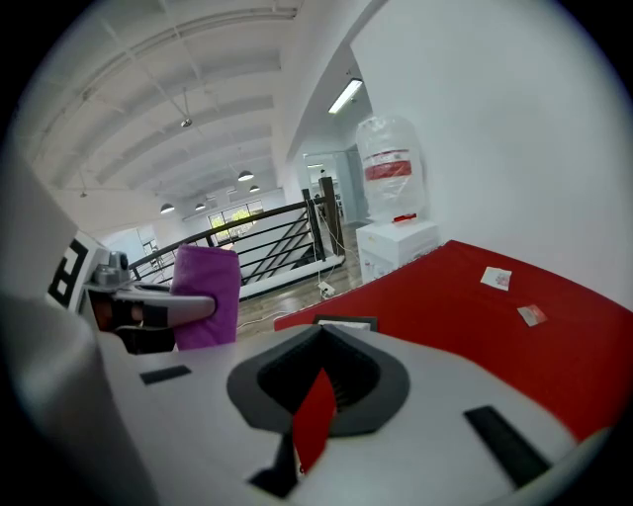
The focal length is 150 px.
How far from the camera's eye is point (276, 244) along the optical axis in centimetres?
236.2

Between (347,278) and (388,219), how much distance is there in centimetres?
139.2

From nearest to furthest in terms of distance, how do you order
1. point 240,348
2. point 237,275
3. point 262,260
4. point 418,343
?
point 240,348, point 237,275, point 418,343, point 262,260

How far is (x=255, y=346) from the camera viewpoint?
0.070 meters

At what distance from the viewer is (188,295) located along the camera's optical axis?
11.8 centimetres

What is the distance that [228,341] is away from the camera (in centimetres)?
13.7

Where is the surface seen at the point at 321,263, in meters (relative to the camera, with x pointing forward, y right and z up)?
(2.287, 0.043, -0.180)

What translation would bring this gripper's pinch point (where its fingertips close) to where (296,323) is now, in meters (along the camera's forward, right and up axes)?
(0.259, -0.053, -0.135)

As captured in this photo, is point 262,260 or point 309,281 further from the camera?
point 262,260

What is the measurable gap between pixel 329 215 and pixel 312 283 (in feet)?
3.167

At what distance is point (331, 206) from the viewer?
6.667ft

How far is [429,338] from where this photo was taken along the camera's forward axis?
0.232m

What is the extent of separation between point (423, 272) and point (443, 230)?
328mm

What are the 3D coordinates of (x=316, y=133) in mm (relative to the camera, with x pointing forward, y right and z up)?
(3561, -61, 3310)

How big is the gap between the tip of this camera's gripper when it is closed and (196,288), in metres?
0.121

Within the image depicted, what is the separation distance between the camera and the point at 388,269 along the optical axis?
0.606 meters

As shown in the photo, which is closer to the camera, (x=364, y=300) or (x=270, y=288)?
(x=364, y=300)

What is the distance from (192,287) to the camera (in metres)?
0.123

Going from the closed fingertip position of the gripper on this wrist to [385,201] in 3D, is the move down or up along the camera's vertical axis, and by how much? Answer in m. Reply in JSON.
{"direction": "up", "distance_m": 0.256}

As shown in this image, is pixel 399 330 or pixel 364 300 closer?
pixel 399 330

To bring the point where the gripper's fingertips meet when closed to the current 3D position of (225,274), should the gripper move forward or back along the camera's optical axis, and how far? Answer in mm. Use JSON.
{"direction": "forward", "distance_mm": 41}

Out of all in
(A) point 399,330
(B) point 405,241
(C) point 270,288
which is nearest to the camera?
(A) point 399,330

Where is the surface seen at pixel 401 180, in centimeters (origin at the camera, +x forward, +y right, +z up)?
(49.4, 31.0, 27.1)

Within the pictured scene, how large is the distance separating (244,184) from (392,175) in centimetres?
526.3

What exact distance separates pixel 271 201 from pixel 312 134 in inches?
96.92

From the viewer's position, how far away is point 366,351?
0.067m

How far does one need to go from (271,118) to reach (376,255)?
14.913 ft
